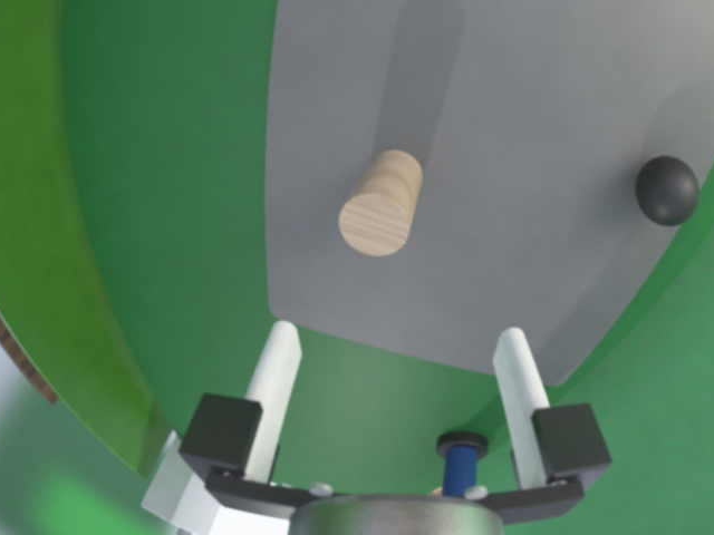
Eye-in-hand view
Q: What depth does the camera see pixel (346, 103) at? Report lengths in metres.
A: 0.254
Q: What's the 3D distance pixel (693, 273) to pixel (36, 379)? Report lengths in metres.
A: 2.098
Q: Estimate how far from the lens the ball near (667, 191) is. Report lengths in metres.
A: 0.172
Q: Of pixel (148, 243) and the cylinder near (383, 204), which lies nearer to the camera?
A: cylinder near (383, 204)
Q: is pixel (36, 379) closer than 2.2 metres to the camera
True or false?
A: True
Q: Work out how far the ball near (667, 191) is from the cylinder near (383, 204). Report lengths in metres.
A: 0.205
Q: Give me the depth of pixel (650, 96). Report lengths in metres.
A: 0.176
